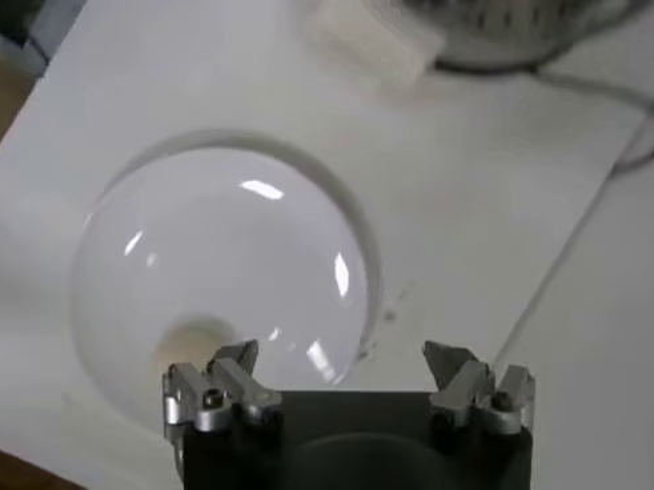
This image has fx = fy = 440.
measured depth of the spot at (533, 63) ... 49.6 centimetres
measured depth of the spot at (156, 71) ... 44.7 centimetres
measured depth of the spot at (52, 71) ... 43.3 centimetres
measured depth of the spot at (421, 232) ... 50.9 centimetres
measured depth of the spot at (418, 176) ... 50.1 centimetres
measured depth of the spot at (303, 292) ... 49.1 centimetres
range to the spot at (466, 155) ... 50.8 centimetres
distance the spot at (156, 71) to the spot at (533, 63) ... 41.5 centimetres
